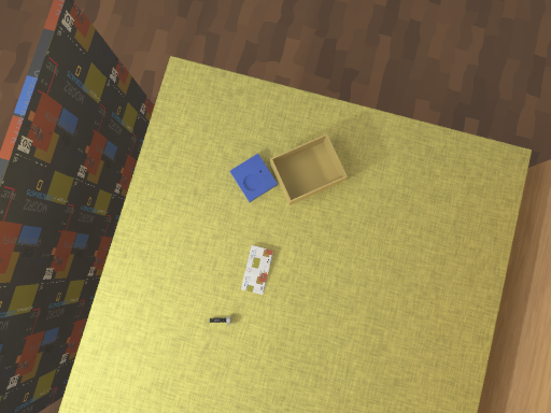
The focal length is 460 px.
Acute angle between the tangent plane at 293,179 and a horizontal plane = 0°
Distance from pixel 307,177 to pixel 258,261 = 19.7 cm
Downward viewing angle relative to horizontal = 83°
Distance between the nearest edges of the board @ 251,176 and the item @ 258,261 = 8.7 cm
